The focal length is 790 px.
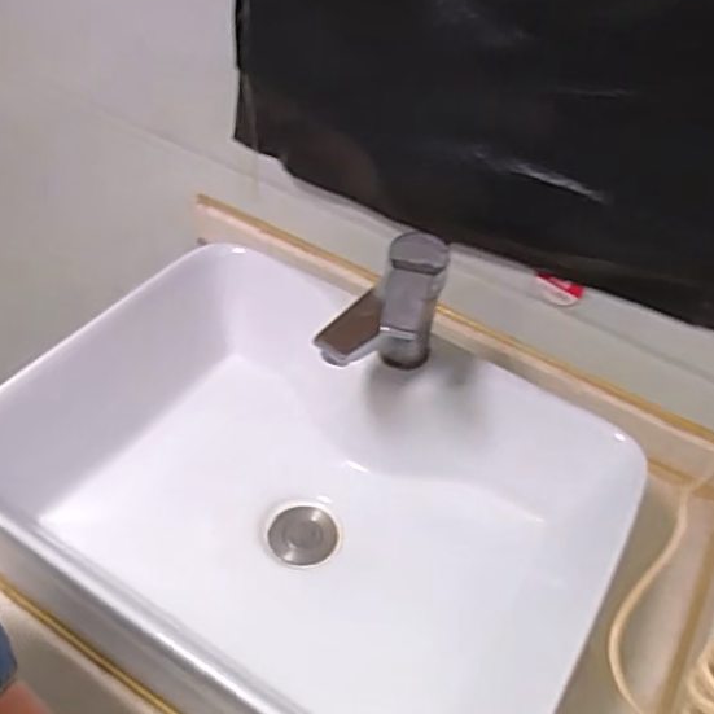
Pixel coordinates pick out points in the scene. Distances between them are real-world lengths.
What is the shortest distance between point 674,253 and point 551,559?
0.922ft

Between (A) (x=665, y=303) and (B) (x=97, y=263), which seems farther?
(B) (x=97, y=263)

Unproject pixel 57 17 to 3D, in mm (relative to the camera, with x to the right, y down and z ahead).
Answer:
(-413, -468, 1094)

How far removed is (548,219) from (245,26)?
353mm

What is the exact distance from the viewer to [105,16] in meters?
1.044

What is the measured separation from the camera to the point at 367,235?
2.828 ft

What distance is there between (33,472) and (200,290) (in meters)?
0.239

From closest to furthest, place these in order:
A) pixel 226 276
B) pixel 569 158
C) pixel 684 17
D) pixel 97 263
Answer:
pixel 684 17, pixel 569 158, pixel 226 276, pixel 97 263

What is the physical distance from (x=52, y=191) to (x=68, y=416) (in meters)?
0.866

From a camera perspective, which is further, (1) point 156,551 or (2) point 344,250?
(2) point 344,250

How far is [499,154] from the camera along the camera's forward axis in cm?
69.6

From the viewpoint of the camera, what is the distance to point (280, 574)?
0.685 meters

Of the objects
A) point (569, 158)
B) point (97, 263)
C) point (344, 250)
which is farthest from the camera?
point (97, 263)

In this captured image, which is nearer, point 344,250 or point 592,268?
point 592,268

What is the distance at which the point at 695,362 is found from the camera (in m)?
0.752

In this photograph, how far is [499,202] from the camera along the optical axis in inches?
28.82

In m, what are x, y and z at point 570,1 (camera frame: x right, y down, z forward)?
(0.164, -0.272, 0.611)

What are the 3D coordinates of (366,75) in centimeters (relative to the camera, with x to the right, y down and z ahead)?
(0.8, -25.4, 71.7)

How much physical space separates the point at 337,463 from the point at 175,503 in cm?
15.5

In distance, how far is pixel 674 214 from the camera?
65.7 centimetres

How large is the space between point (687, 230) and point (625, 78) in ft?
0.441

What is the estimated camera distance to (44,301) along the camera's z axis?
5.294ft

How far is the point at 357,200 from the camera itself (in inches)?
32.88
